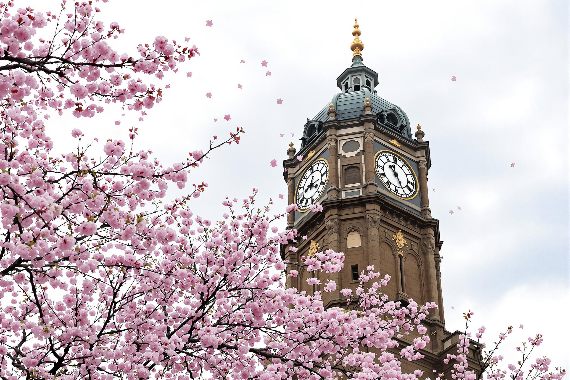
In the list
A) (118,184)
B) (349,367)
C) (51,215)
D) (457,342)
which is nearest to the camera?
(51,215)

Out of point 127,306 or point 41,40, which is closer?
point 41,40

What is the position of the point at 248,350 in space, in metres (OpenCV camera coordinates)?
(-0.73, 3.22, 13.02)

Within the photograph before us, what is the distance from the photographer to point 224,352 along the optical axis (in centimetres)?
1283

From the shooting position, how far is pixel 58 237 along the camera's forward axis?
9859 millimetres

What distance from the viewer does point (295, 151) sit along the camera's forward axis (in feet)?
168

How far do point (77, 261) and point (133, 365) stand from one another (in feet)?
8.63

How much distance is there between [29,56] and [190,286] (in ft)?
20.0

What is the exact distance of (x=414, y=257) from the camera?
43.6 metres

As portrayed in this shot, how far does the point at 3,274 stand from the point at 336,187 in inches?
1376

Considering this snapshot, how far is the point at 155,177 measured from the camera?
37.4 feet

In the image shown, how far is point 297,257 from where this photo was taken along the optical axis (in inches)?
1796

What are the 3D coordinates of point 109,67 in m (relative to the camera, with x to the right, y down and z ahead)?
(-2.57, -1.79, 9.50)

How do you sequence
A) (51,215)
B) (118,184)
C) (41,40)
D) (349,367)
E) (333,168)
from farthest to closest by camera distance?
(333,168) → (349,367) → (118,184) → (41,40) → (51,215)

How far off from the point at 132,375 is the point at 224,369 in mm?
2067

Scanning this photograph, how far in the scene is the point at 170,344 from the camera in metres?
11.8

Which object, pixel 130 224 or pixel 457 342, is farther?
pixel 457 342

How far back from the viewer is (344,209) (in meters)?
43.3

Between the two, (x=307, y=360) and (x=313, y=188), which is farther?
(x=313, y=188)

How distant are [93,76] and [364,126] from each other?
38.0 m

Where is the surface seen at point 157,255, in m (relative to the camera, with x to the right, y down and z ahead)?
(-2.82, 1.46, 14.40)

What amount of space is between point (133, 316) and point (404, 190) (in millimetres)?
34728

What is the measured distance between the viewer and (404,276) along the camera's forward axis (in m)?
42.0
